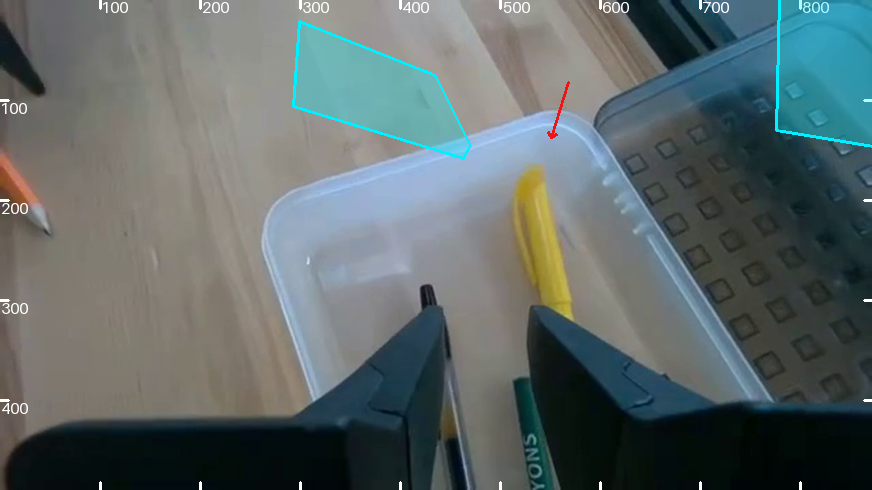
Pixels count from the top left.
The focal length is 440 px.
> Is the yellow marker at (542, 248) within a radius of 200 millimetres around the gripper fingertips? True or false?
True
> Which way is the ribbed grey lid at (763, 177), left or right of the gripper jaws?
Right
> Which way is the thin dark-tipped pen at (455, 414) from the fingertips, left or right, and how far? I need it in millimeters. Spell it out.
Six millimetres left
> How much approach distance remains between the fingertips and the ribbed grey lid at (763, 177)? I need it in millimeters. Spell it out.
One hundred three millimetres
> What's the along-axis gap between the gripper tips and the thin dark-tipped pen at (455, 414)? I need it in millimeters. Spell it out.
Thirty millimetres
